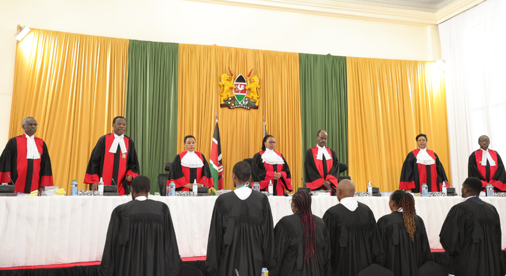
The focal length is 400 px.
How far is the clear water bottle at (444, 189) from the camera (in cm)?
728.9
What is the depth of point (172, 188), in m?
6.145
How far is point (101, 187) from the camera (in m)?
5.629
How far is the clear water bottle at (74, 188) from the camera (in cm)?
561.7
